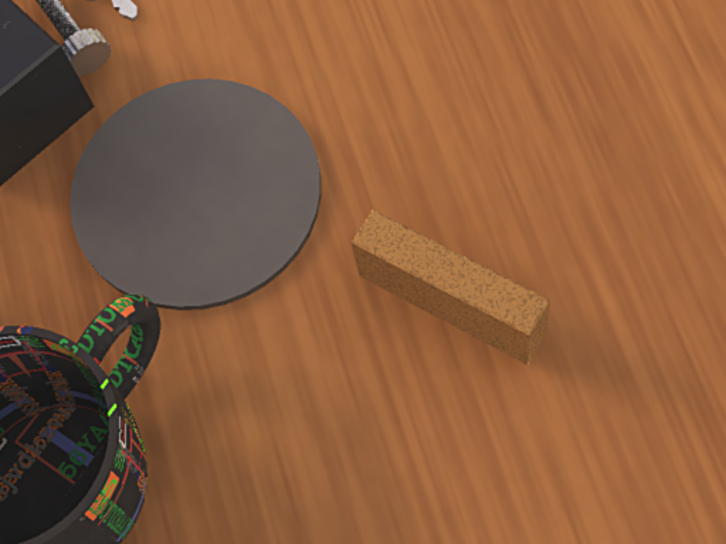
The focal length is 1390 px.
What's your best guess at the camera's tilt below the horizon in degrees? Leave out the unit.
67
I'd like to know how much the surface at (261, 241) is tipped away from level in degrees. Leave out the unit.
0
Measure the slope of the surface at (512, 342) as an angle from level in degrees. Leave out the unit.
90
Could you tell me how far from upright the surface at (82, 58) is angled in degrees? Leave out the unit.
1
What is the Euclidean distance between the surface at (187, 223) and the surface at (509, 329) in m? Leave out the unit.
0.13
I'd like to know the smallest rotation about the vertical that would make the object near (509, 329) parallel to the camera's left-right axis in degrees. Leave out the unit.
31
